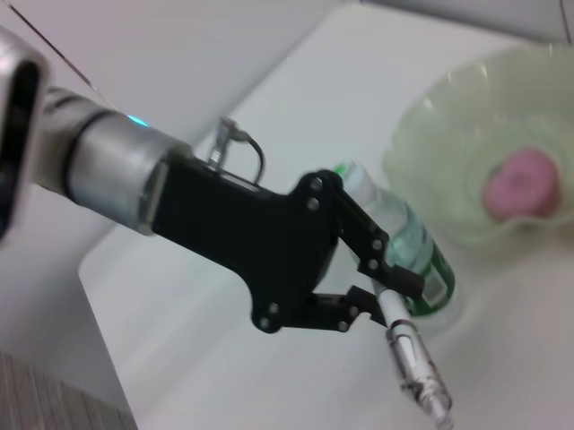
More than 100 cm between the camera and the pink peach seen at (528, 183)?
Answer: no
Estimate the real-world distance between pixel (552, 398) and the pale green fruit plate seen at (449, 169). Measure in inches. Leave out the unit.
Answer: 9.6
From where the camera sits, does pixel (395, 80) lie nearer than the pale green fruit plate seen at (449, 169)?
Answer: no
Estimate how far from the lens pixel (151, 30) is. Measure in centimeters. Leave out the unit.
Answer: 76.7
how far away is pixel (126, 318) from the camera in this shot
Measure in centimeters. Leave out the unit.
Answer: 70.0
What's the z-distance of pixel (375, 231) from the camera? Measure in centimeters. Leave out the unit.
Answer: 27.2
